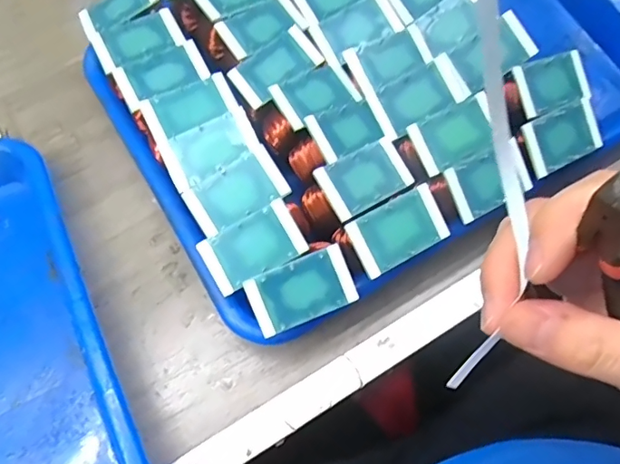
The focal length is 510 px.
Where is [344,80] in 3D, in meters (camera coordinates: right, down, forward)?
(0.020, -0.089, 0.298)

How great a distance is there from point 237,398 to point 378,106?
182 mm

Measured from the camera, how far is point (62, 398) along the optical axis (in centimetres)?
28.1

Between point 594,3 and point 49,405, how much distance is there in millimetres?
429

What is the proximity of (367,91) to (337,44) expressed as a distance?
1.55 inches

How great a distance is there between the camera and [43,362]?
28.7cm

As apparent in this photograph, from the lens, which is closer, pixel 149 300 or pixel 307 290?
pixel 307 290

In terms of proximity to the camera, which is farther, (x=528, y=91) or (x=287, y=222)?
(x=528, y=91)

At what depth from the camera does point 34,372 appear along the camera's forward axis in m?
0.28

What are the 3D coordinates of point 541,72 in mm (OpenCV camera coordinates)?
(133, -91, 291)

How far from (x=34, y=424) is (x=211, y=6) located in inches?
10.18

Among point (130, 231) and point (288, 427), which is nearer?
point (288, 427)

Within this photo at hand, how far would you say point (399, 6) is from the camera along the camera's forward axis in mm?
310

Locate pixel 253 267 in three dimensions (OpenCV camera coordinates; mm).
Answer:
(-29, 18, 258)

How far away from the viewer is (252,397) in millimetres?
284

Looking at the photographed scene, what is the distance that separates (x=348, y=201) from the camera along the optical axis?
26.3cm

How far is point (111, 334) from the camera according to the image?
299 mm

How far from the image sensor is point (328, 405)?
278 mm

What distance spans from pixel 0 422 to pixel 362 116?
262 mm

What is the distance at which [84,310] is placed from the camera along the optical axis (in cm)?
27.2

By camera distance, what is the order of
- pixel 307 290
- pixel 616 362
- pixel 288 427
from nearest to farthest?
pixel 616 362 < pixel 307 290 < pixel 288 427

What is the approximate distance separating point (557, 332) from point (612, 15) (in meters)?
0.28

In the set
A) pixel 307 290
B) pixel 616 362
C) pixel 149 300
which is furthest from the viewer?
pixel 149 300
